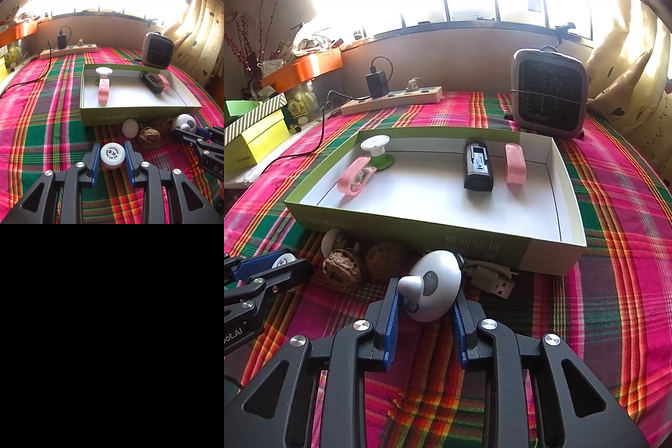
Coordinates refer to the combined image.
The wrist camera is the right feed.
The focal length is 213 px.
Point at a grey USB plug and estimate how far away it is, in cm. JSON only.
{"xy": [496, 283], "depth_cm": 12.1}
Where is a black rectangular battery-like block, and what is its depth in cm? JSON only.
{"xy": [478, 165], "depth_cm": 18.2}
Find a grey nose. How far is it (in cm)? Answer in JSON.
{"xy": [434, 286], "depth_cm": 9.8}
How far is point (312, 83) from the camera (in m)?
0.454
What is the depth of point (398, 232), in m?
0.139
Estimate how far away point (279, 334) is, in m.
0.123
